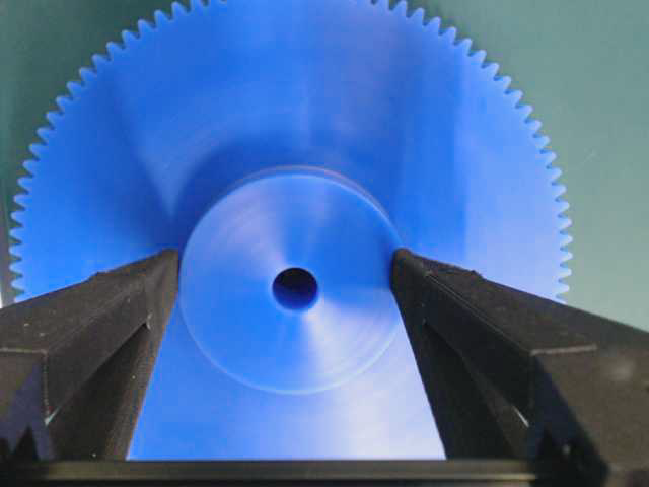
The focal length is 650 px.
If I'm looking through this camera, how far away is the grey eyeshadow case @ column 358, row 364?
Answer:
Not found
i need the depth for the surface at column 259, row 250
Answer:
Roughly 0.147 m
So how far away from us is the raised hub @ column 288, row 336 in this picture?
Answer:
Roughly 0.152 m
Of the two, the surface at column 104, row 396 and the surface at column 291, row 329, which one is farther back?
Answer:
The surface at column 291, row 329
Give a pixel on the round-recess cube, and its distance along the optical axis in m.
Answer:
Not in this picture
